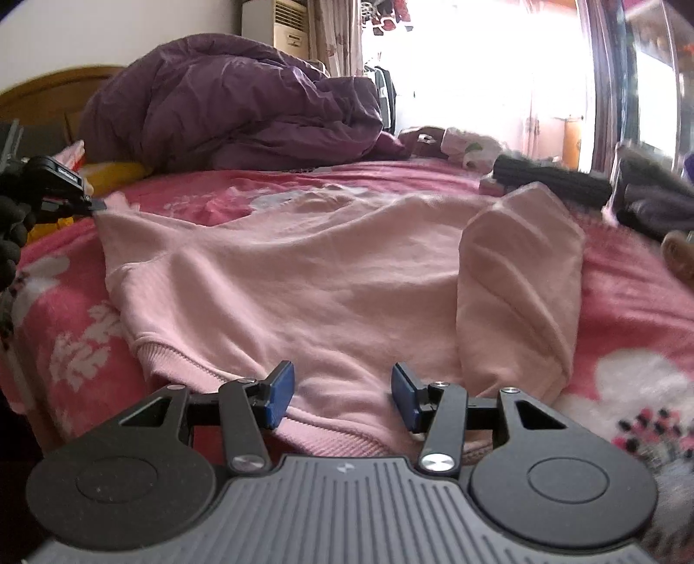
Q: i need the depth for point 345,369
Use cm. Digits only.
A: 15.7
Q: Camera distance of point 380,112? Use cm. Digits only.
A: 82.2
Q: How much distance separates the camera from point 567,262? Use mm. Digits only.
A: 206
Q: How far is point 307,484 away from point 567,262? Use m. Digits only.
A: 0.244
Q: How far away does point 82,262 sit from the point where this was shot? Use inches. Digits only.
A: 11.6
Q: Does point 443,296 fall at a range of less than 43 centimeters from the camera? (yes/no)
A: Yes.
